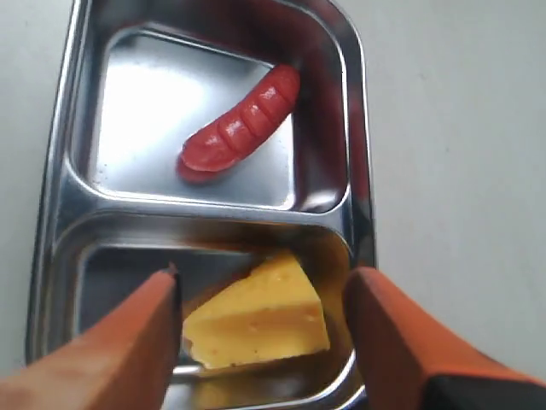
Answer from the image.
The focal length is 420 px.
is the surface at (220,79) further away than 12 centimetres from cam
yes

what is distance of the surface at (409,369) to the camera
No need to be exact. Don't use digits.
eight centimetres

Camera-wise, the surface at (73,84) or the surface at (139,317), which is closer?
the surface at (139,317)

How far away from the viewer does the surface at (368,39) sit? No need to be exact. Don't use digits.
thirty-three centimetres

